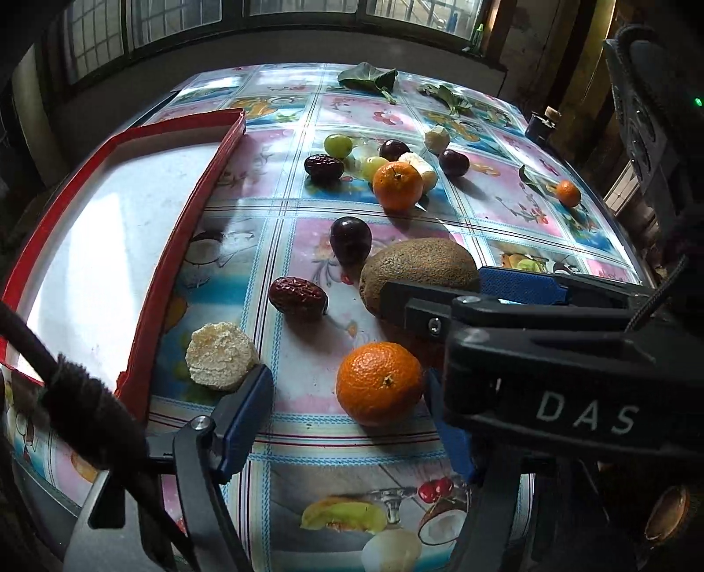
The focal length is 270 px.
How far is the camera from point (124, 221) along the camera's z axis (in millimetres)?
161

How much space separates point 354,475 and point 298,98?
437 mm

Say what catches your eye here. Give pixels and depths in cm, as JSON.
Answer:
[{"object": "orange mandarin", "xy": [381, 383], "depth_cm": 9.5}, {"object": "dark plum", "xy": [350, 240], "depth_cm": 14.6}, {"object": "red-rimmed white tray", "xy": [181, 246], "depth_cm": 13.9}, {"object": "pale peeled chunk", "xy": [220, 361], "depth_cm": 10.4}, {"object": "kiwi", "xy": [418, 269], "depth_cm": 11.9}, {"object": "red date", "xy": [299, 297], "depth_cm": 12.5}]

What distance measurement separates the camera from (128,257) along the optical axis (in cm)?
14.4

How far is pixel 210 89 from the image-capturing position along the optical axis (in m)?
0.351

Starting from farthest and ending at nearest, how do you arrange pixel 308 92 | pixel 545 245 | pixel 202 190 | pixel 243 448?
1. pixel 308 92
2. pixel 545 245
3. pixel 202 190
4. pixel 243 448

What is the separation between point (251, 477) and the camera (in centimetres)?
9.4

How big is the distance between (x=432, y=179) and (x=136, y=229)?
0.782ft

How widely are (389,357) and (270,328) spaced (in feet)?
0.217

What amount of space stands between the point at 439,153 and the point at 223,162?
0.710ft

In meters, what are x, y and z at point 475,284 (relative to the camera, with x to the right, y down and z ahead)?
(0.061, -0.006, 0.122)

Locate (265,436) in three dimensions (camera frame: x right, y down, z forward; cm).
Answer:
(-3.8, 6.2, 10.7)

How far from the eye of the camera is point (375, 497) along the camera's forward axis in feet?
0.310

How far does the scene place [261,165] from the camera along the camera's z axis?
211mm

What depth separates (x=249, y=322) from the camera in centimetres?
13.6

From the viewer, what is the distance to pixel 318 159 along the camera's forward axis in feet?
0.630

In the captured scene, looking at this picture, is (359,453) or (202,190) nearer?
(359,453)

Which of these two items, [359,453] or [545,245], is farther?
[545,245]
